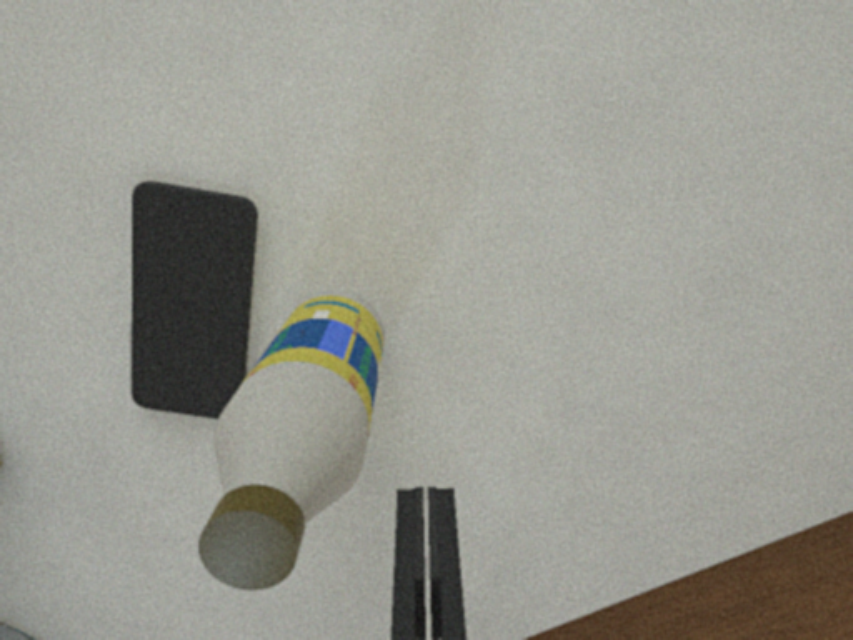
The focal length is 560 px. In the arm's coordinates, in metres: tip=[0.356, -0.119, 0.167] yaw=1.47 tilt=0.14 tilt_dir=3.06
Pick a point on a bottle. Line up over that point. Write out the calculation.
Bottle: pixel (294, 437)
Where the gripper would land: (423, 295)
Error right in the picture ≈ -0.047 m
Error up in the picture ≈ -0.006 m
Picture right, in the arm's axes = (cos(yaw), sin(yaw)) = (cos(1.47), sin(1.47)) = (0.101, 0.995)
Picture up, in the arm's axes = (-sin(yaw), cos(yaw)) = (-0.995, 0.101)
Move = error right × picture right + error up × picture up = -0.047 × (0.101, 0.995) + (-0.006) × (-0.995, 0.101) = (0.001, -0.047) m
Goal = tip + move = (0.356, -0.119) + (0.001, -0.047) = (0.357, -0.166) m
Length of the move = √(0.001² + (-0.047)²) = 0.047 m
Lined up to begin with (within 0.02 m)? 0.047 ≥ 0.02, so no
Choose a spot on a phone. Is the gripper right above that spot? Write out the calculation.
Phone: pixel (190, 297)
Where the gripper would land: (423, 295)
Error right in the picture ≈ -0.139 m
Error up in the picture ≈ 0.005 m
Picture right, in the arm's axes = (cos(yaw), sin(yaw)) = (cos(1.47), sin(1.47)) = (0.101, 0.995)
Picture up, in the arm's axes = (-sin(yaw), cos(yaw)) = (-0.995, 0.101)
Move = error right × picture right + error up × picture up = -0.139 × (0.101, 0.995) + 0.005 × (-0.995, 0.101) = (-0.019, -0.138) m
Goal = tip + move = (0.356, -0.119) + (-0.019, -0.138) = (0.337, -0.257) m
Length of the move = √((-0.019)² + (-0.138)²) = 0.139 m
Lined up (within 0.02 m)? 0.139 ≥ 0.02, so no
